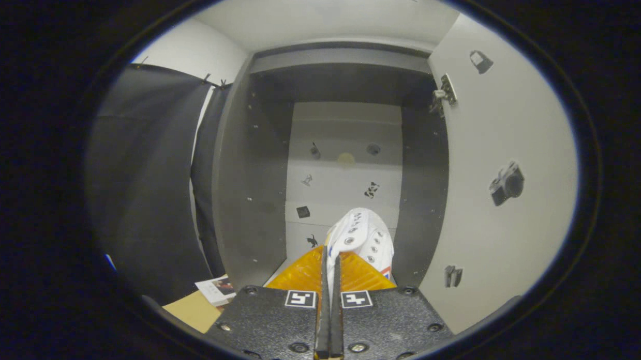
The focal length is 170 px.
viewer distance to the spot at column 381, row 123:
45.9 cm
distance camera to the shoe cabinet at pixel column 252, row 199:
32.6 cm
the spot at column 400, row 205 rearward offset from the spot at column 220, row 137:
20.8 cm
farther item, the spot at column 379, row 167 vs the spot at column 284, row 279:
the spot at column 379, row 167
